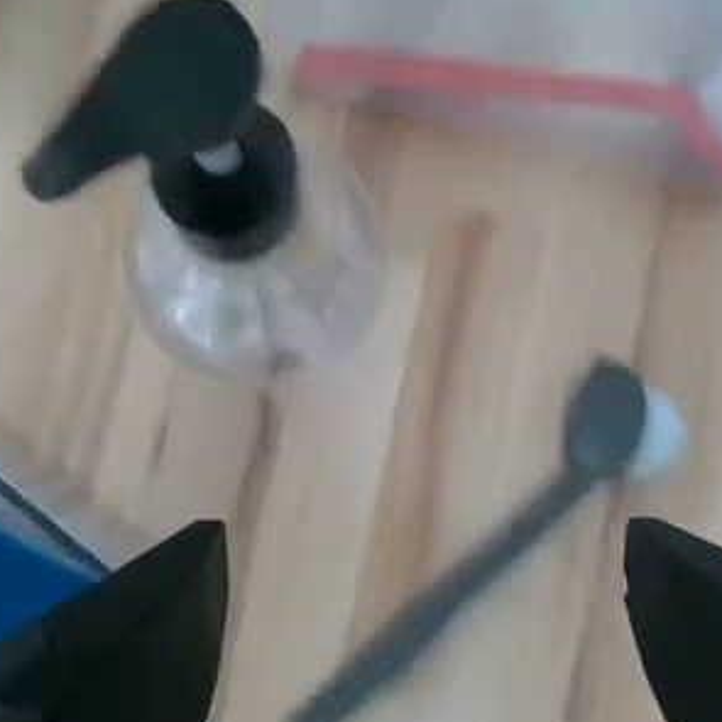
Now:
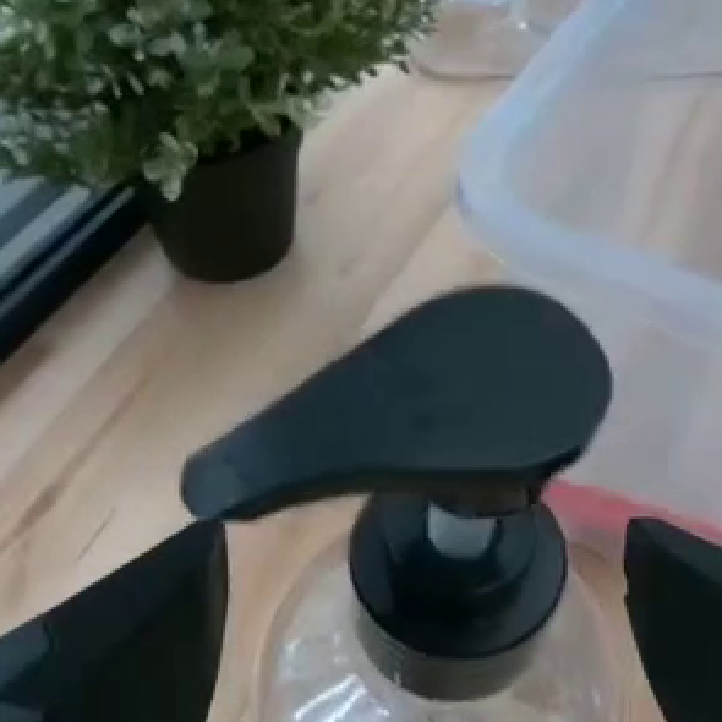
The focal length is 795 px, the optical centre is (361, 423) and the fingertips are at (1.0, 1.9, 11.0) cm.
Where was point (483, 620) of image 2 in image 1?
[256, 200]
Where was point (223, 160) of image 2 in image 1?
out of view
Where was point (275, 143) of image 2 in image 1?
out of view
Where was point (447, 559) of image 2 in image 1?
[217, 175]
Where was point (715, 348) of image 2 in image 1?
out of view
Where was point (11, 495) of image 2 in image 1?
out of view
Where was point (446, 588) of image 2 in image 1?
[225, 192]
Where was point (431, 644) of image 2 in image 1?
[229, 228]
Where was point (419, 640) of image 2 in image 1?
[220, 228]
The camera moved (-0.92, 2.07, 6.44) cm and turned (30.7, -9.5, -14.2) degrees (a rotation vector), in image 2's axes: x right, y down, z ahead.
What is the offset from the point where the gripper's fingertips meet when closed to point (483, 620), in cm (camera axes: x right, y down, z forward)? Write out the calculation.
Same point in image 1: (256, 200)
Lens distortion: small
With the camera's turn undone = (256, 200) rotated by (-30.7, 9.5, 14.2) degrees = (394, 631)
Parallax in x = 394 - 483 = -89 px
Pixels from centre = 394 - 361 = 33 px
Depth = (focal length * move right - pixels from centre * move ahead) / parallax = (795 * (-0.92) - 33 * 6.44) / (-89) = (-731.4 - 212.52) / (-89) = -943.92 / (-89) = 10.6 cm
Right of the camera = (x - centre x) * depth / focal length = (483 - 361) * 10.6 / 795 = 1.6 cm
Down from the camera = (y - centre y) * depth / focal length = (620 - 423) * 10.6 / 795 = 2.6 cm
From the fingertips = (right, down, depth) - fingertips = (1.6, 2.6, 10.6) - (1.0, 1.9, 11.0) = (0.6, 0.7, -0.4) cm
Is that point where the fingertips would close? yes
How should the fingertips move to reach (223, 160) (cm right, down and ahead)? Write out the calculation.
Same point in image 1: out of view, so can't triangulate
Depth by eye ≈ 30.7 cm
Right of the camera = (x - centre x) * depth / focal length = (223 - 361) * 30.7 / 795 = -5.3 cm
Down from the camera = (y - centre y) * depth / focal length = (160 - 423) * 30.7 / 795 = -10.2 cm
From the fingertips = (right, down, depth) - fingertips = (-5.3, -10.2, 30.7) - (1.0, 1.9, 11.0) = (-6.3, -12.1, 19.7) cm
Is that point where the fingertips would close? no
